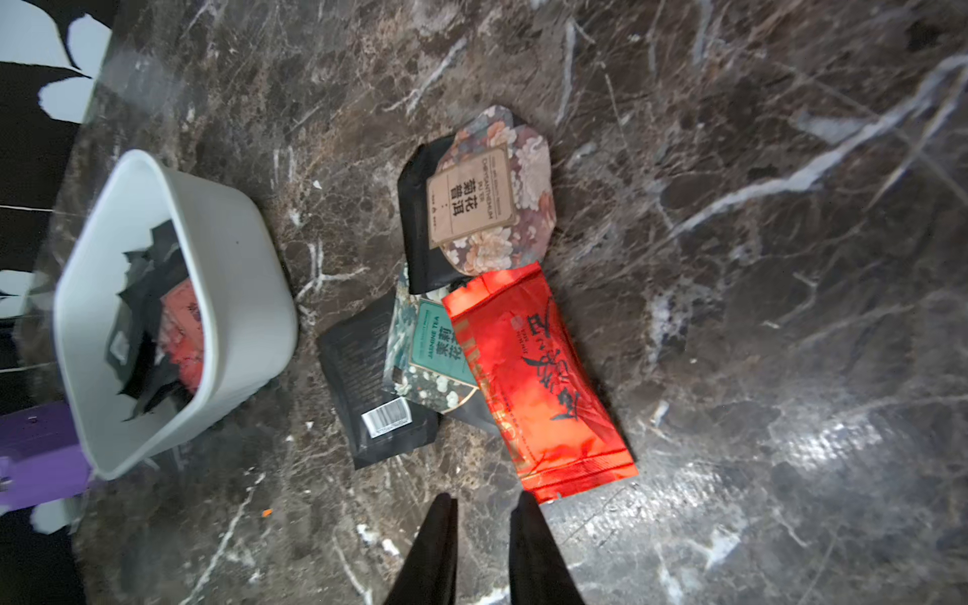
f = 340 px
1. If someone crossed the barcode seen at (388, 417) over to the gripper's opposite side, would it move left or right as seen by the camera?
right
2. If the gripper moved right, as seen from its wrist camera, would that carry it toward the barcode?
no
